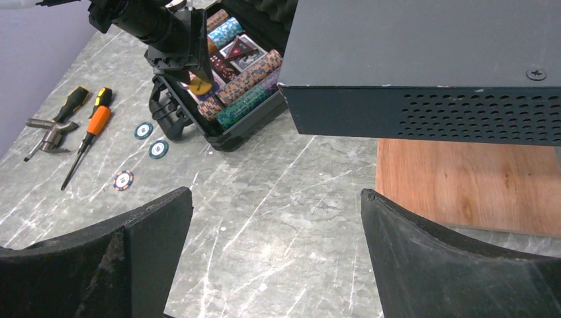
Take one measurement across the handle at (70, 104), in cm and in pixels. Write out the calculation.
Real size ≈ 9.5 cm
Endpoints: (54, 120), (86, 89)
Size in the image = √((86 − 54)² + (120 − 89)²) = 45 px
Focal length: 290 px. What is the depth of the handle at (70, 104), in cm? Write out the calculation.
Depth = focal length × real size ÷ size in the image = 290 × 9.5 ÷ 45 = 61.2 cm
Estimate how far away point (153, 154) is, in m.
0.538
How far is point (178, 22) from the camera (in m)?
0.411
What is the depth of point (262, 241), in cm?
41.8
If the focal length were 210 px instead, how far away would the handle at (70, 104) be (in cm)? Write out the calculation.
Depth = focal length × real size ÷ size in the image = 210 × 9.5 ÷ 45 = 44.3 cm
